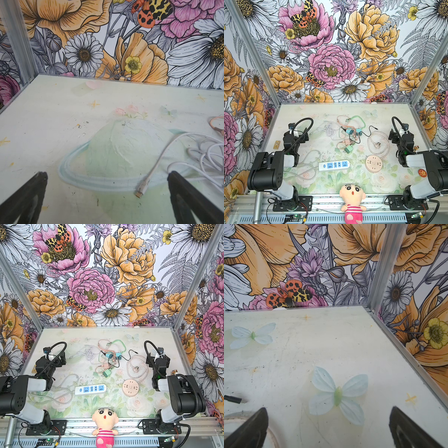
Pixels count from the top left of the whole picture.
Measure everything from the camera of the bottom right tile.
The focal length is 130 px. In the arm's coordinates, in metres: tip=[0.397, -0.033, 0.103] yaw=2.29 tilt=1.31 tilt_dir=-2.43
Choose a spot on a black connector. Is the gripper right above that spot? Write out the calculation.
Black connector: at (232, 399)
Where the gripper would land: (324, 446)
Offset right in the image ~ -0.134 m
Offset up in the image ~ 0.048 m
Image right, in the arm's axes = (cos(yaw), sin(yaw)) = (cos(2.29), sin(2.29)) = (-0.659, 0.752)
Image up, in the arm's axes = (-sin(yaw), cos(yaw)) = (-0.752, -0.659)
Move = offset right * image right + offset up * image up = -0.134 * (-0.659, 0.752) + 0.048 * (-0.752, -0.659) = (0.052, -0.132) m
New position = tip + move = (0.397, -0.033) + (0.052, -0.132) = (0.449, -0.165) m
Distance to move = sqrt(0.052**2 + (-0.132)**2) = 0.142 m
Lined up (within 0.02 m)? 0.142 >= 0.02, so no
